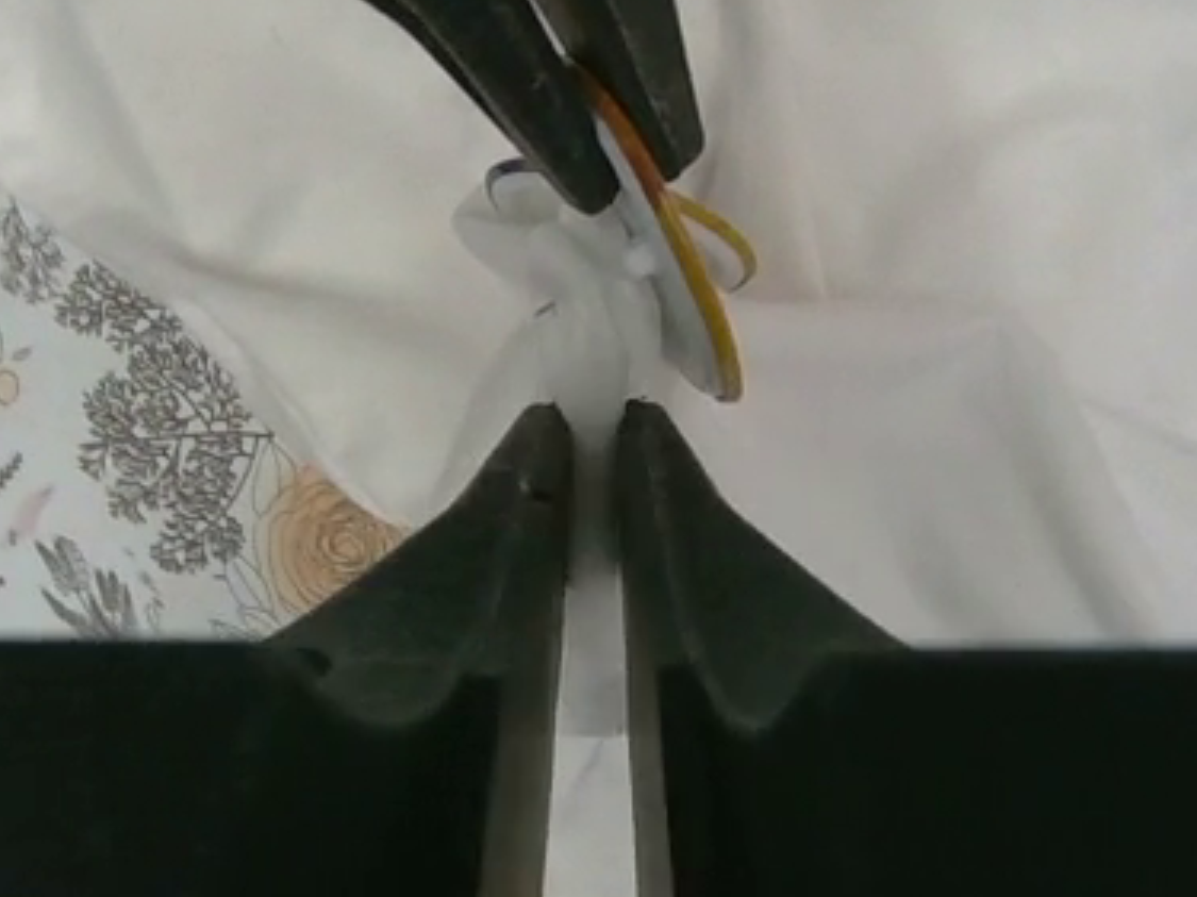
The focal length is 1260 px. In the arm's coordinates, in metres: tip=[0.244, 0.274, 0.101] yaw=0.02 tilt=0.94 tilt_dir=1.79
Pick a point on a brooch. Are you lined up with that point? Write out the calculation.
Brooch: pixel (697, 272)
Going straight down, the gripper lands at: (719, 392)
Gap right in the image ~ 0.015 m
Gap up in the image ~ 0.018 m
Image right, in the arm's axes = (cos(yaw), sin(yaw)) = (cos(0.02), sin(0.02)) = (1.000, 0.020)
Image up, in the arm's axes = (-sin(yaw), cos(yaw)) = (-0.020, 1.000)
Move = gap right * image right + gap up * image up = 0.015 * (1.000, 0.020) + 0.018 * (-0.020, 1.000) = (0.015, 0.018) m
Target = tip + move = (0.244, 0.274) + (0.015, 0.018) = (0.259, 0.292) m
Distance to move = sqrt(0.015**2 + 0.018**2) = 0.023 m
Lined up (within 0.02 m)? 0.023 >= 0.02, so no
